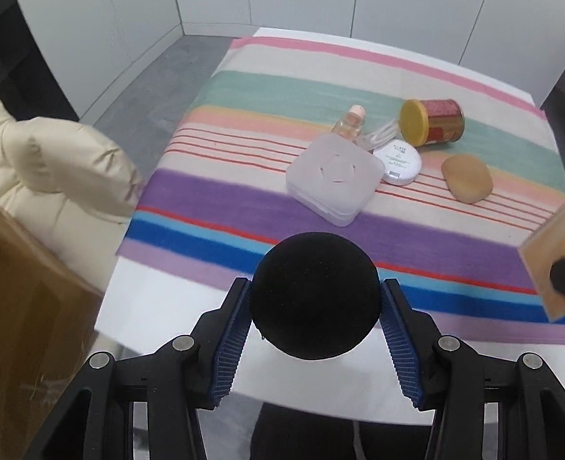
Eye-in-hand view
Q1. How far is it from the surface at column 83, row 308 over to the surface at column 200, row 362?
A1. 28.2 cm

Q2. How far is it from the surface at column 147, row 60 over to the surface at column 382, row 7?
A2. 108.2 cm

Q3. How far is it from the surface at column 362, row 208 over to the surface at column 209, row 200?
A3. 15.9 cm

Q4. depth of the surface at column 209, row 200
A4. 30.5 cm

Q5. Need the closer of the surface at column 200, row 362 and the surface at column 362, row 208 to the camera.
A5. the surface at column 200, row 362

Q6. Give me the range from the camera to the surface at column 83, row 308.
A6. 26.9 cm

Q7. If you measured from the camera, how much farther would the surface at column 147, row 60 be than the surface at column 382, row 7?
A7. 31.6 cm

